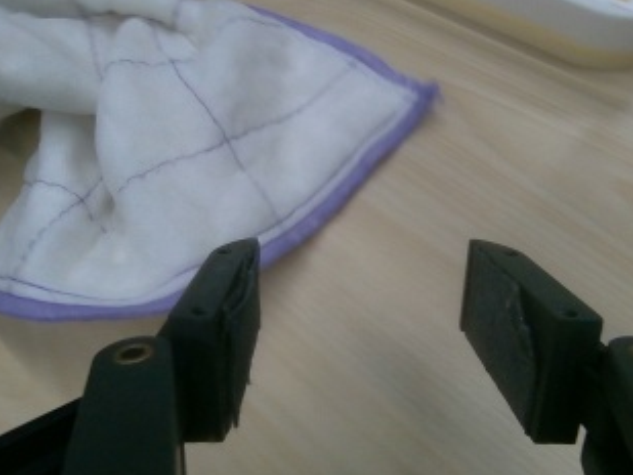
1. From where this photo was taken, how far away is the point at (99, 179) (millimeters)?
about 170 millimeters
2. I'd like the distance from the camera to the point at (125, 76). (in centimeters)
about 17.6 centimeters
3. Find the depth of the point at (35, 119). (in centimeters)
about 20.8 centimeters
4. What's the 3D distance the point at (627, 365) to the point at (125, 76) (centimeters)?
about 18.4 centimeters
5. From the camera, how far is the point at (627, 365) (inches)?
about 2.5 inches
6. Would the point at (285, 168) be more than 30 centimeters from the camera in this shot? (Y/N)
N
